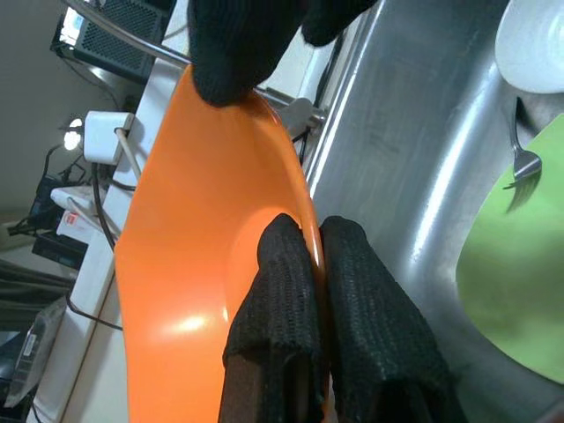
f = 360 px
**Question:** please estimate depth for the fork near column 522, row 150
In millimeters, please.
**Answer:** 341 mm.

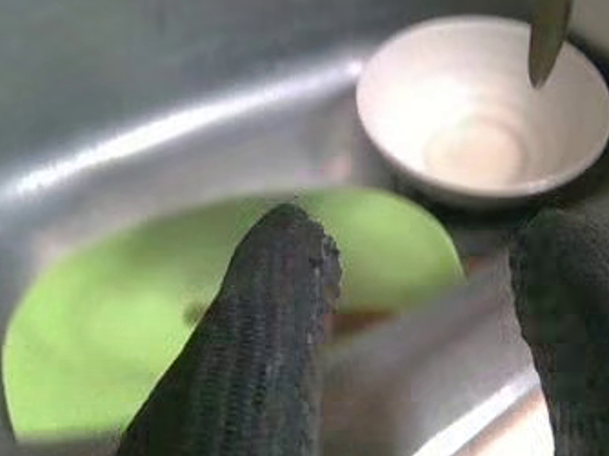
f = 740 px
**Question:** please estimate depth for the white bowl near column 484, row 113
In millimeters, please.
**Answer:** 476 mm.

